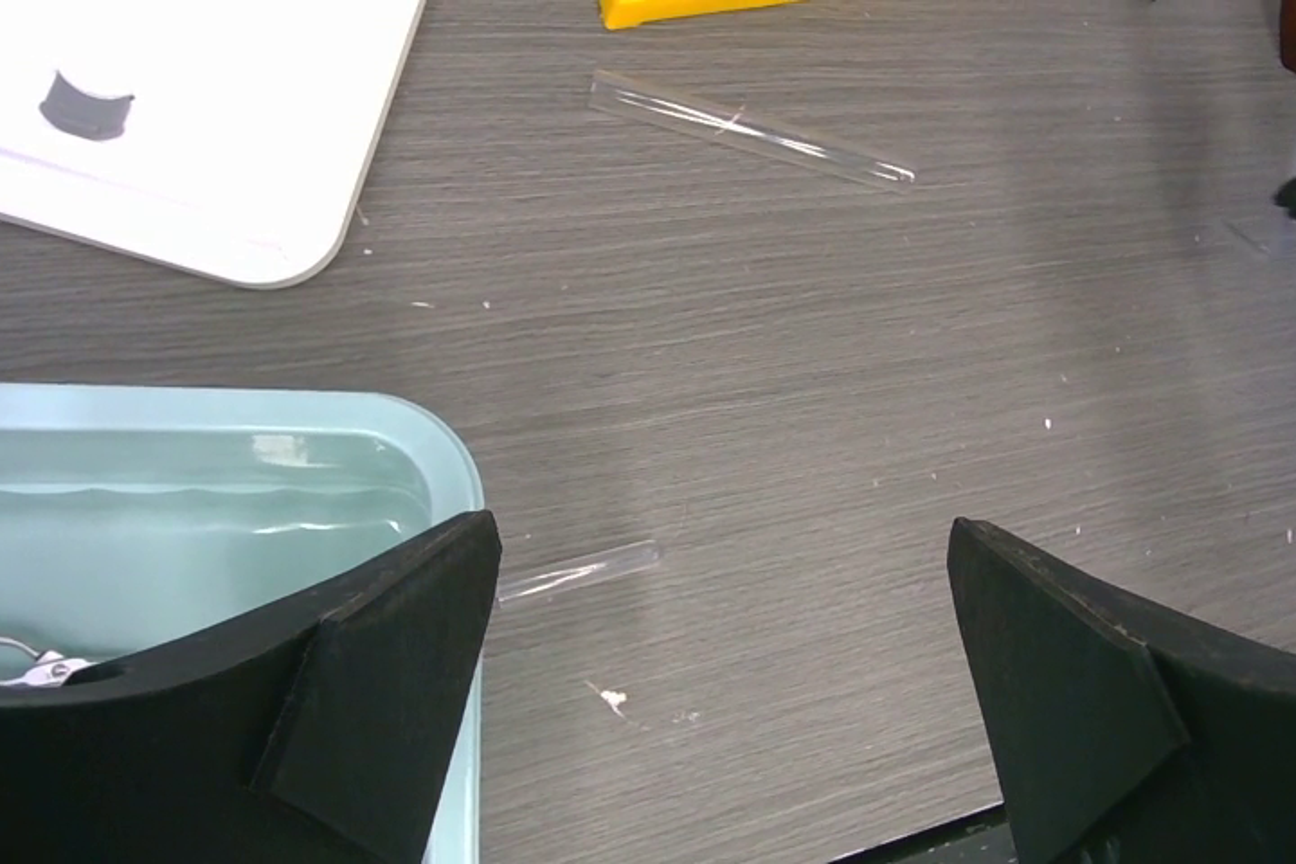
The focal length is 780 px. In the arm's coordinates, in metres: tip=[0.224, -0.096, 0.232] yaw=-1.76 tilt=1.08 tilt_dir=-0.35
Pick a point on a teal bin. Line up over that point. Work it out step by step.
Teal bin: at (175, 504)
Spot straight below the gripper: (590, 558)
Gap right in the picture: about -0.162 m
Gap up in the picture: about 0.019 m
Picture right, in the arm's axes = (cos(yaw), sin(yaw)) = (cos(-1.76), sin(-1.76)) = (-0.188, -0.982)
Picture up, in the arm's axes = (-sin(yaw), cos(yaw)) = (0.982, -0.188)
Move = gap right * picture right + gap up * picture up = -0.162 * (-0.188, -0.982) + 0.019 * (0.982, -0.188) = (0.049, 0.156) m
Goal = tip + move = (0.224, -0.096) + (0.049, 0.156) = (0.273, 0.060) m
Length of the move = sqrt(0.049^2 + 0.156^2) = 0.164 m
Lined up before the move (within 0.02 m)? 0.164 >= 0.02, so no
